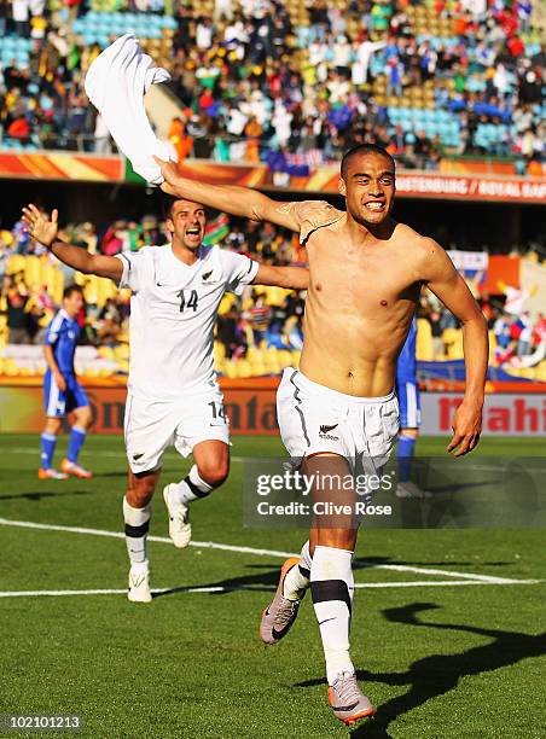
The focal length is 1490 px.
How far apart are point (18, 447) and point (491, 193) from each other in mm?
16011

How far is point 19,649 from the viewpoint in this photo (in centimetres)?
826

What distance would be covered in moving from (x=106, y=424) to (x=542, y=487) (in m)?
14.1

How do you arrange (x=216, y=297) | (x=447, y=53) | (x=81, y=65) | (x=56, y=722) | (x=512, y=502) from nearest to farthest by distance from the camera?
(x=56, y=722) < (x=216, y=297) < (x=512, y=502) < (x=81, y=65) < (x=447, y=53)

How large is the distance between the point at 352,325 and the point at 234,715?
185 cm

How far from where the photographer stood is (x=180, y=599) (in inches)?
405

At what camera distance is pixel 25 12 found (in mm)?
35250

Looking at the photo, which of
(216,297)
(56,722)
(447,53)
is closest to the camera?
(56,722)

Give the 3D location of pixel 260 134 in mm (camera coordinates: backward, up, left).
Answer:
(-36188, 5689, 307)

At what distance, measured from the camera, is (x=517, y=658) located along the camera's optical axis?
8164 mm

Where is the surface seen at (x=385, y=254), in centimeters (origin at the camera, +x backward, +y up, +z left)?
(-693, 53, -52)

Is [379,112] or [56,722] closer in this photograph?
[56,722]

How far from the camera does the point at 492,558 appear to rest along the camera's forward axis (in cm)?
1294

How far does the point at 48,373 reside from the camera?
66.6 ft

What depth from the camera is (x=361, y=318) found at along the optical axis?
6949mm

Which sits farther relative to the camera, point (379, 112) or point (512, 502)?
point (379, 112)

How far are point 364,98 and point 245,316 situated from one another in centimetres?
891

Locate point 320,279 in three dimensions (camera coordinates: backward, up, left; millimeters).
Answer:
(-7074, 426, -226)

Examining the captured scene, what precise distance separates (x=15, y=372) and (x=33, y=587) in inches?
772

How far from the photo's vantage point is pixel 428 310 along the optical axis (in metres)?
35.9

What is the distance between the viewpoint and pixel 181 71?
3644 cm

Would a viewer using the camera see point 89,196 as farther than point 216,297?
Yes

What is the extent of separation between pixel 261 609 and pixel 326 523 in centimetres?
332
